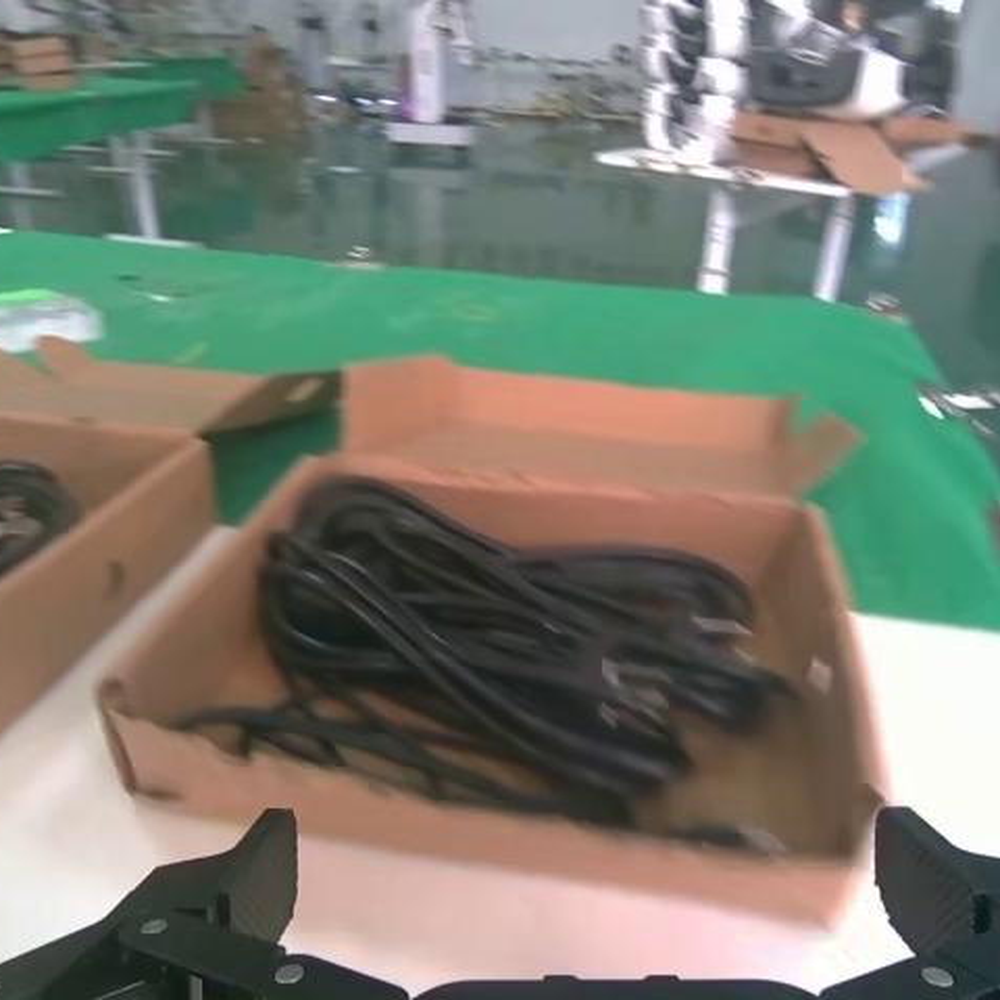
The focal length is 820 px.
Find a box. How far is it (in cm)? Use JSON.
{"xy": [538, 459], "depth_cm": 52.4}
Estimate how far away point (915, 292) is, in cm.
317.9
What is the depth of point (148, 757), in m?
0.261
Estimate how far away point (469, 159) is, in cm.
499.9
